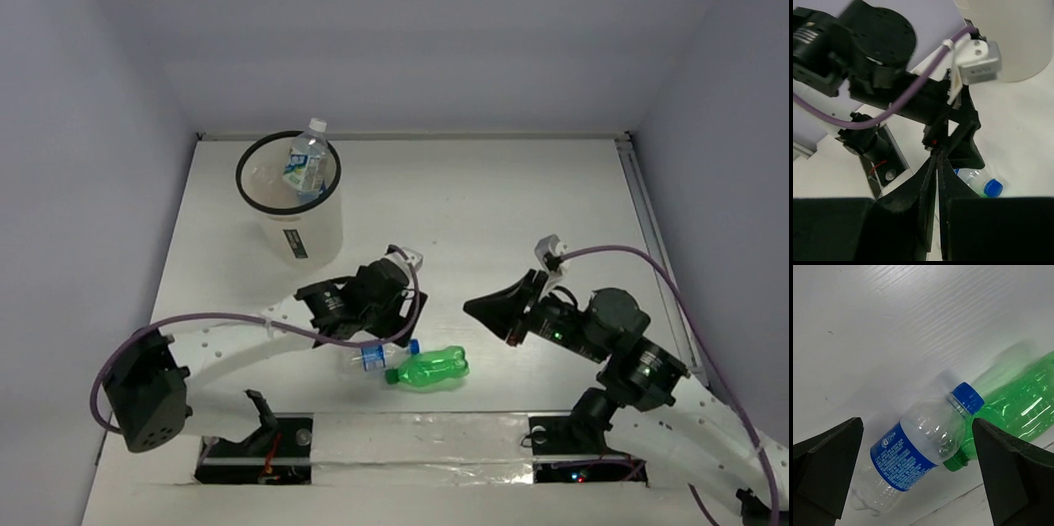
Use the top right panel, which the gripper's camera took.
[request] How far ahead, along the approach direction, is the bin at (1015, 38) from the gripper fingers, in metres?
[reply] 0.317 metres
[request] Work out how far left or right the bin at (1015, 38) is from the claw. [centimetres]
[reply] 14.0 centimetres to the right
